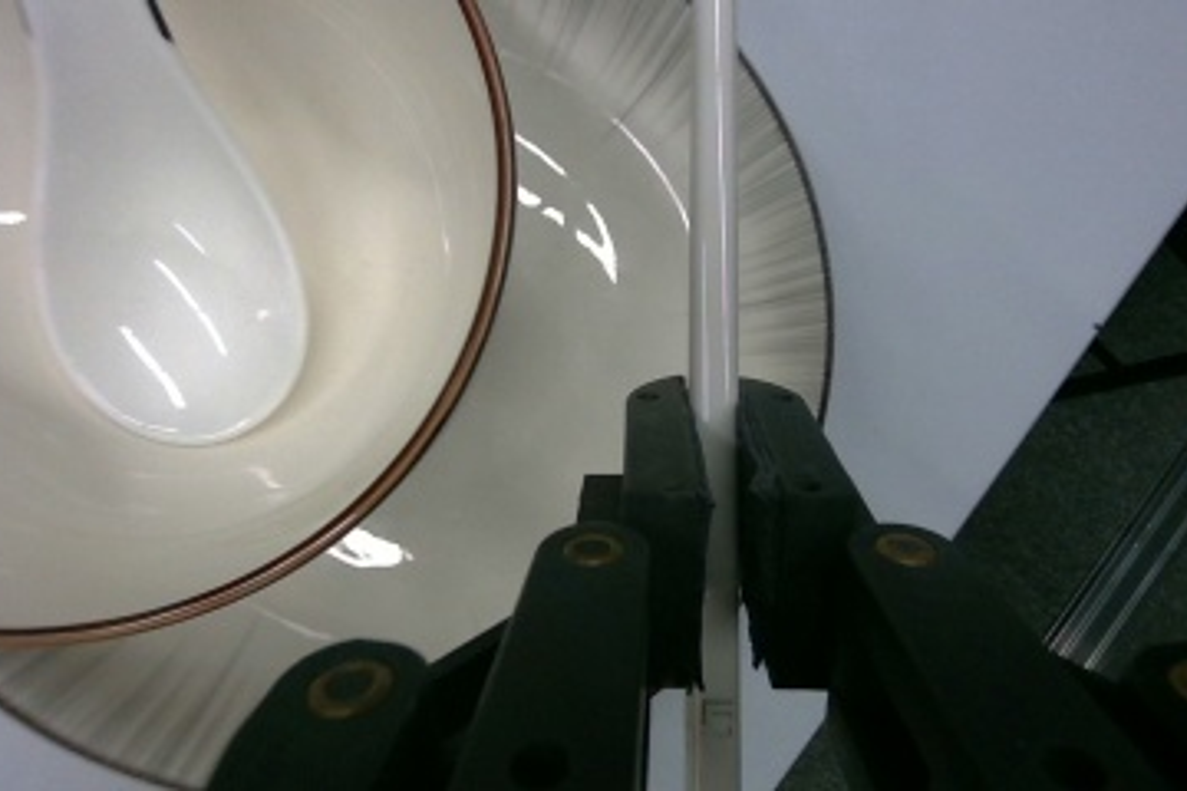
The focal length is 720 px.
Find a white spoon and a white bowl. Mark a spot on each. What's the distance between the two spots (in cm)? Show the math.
White spoon: pixel (166, 265), depth ~ 12.5 cm
White bowl: pixel (117, 532), depth ~ 11.9 cm
Offset across the image ~ 4.6 cm
Depth offset = 12.5 - 11.9 = 0.6 cm
Distance = sqrt(offset across the image**2 + depth offset**2) = sqrt(4.6**2 + 0.6**2) = 4.6 cm
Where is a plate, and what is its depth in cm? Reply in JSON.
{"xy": [143, 700], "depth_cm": 12.9}
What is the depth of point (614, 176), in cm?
16.4
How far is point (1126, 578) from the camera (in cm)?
97.1
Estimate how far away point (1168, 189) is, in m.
0.21
